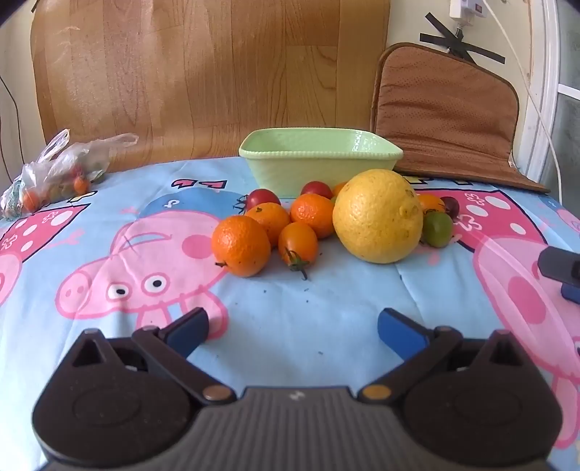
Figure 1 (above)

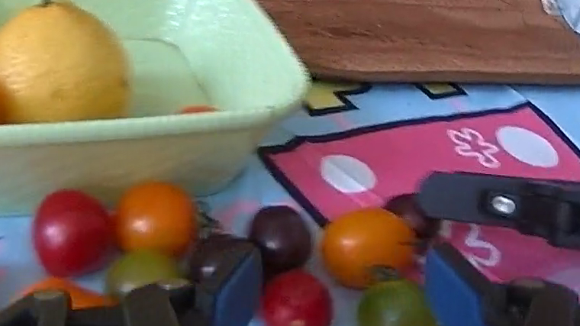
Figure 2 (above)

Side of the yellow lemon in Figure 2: left.
